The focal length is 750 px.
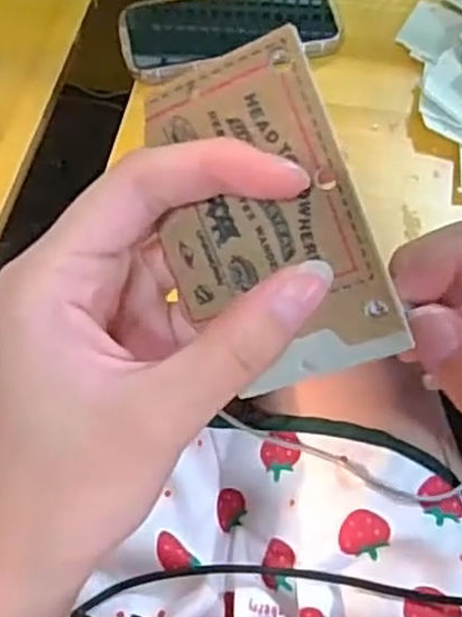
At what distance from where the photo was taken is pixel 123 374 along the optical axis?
0.187 m

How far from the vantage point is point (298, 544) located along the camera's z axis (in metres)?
0.462

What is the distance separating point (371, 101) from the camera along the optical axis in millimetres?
534

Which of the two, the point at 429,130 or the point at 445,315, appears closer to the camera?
the point at 445,315

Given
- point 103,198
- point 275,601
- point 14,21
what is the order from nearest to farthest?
point 103,198 → point 275,601 → point 14,21

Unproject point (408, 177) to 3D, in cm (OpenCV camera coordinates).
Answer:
(11.9, -8.8, 50.8)

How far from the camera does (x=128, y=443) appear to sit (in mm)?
183

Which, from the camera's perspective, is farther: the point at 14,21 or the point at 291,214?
the point at 14,21

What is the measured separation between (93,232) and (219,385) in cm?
4.8

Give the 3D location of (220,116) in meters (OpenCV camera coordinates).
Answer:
(-0.003, -0.048, 0.188)

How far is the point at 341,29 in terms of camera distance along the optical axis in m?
0.567

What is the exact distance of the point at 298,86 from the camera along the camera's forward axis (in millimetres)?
181

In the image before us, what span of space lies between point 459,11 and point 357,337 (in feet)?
1.469

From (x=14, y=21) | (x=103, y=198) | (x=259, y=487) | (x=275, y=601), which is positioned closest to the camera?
(x=103, y=198)

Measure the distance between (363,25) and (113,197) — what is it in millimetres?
453

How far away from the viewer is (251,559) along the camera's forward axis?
48.3 cm

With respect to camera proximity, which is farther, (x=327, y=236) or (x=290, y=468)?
(x=290, y=468)

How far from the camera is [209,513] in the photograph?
0.488m

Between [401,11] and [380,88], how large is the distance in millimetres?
88

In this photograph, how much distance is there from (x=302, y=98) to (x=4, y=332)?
9.4 centimetres

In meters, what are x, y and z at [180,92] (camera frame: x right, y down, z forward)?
(-0.013, -0.054, 0.189)

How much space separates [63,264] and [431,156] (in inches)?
15.14

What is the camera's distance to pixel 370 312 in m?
0.194
